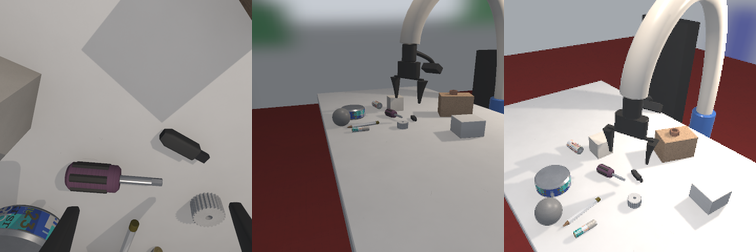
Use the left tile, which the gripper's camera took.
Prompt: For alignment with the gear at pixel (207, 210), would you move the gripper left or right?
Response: right

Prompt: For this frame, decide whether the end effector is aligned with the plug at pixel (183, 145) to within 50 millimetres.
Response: yep

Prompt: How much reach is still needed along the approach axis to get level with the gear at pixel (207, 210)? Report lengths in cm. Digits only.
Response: 4.3

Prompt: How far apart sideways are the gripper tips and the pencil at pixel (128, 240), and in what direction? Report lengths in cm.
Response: 3.0 to the left

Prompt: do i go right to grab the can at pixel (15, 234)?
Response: nope

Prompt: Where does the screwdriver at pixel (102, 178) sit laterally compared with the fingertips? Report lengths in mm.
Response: 43 to the left

